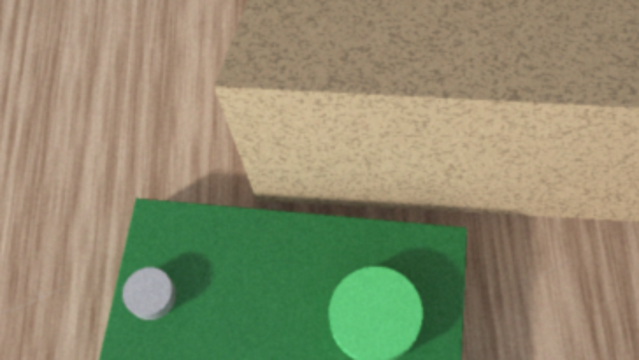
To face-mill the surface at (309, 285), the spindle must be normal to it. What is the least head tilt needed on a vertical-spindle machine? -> About 0 deg
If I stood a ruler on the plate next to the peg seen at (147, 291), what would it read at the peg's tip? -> About 0.007 meters
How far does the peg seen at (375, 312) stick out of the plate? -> About 0.008 meters
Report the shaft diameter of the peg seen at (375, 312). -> About 0.028 meters
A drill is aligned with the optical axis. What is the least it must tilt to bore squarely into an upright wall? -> About 69 deg
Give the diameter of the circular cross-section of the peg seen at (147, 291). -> About 0.015 meters
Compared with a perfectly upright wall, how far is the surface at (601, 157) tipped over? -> About 0 deg
